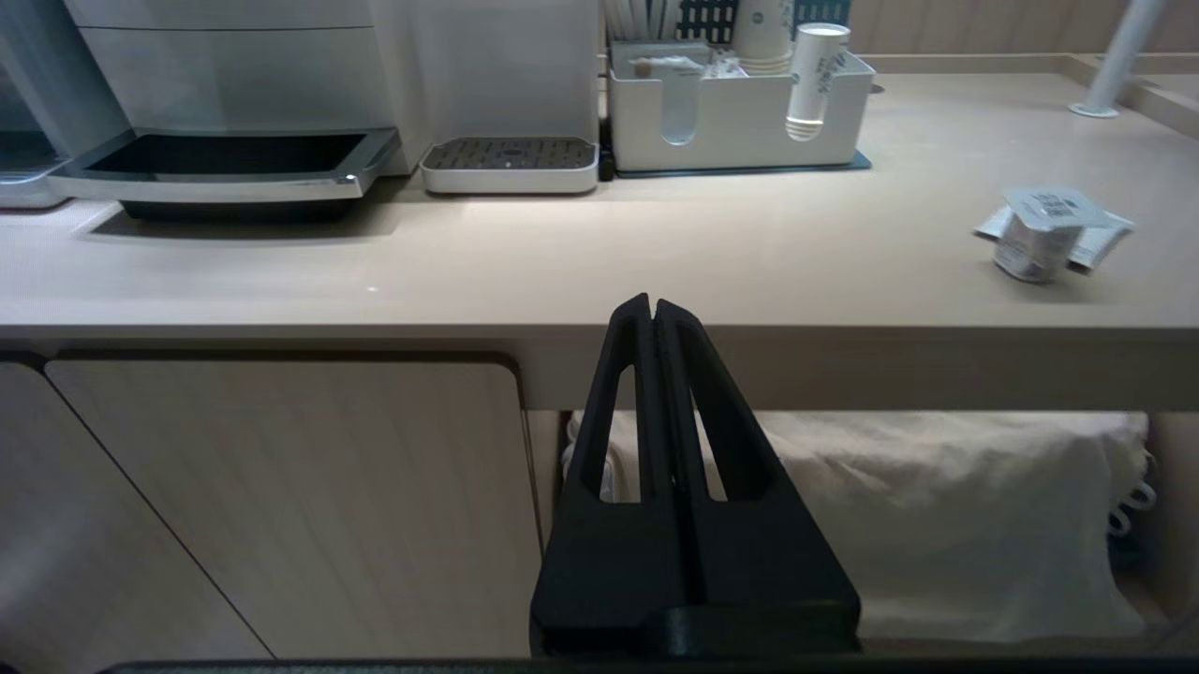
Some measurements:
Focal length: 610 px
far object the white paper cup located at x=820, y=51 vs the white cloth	the white cloth
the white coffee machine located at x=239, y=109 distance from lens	63.3 centimetres
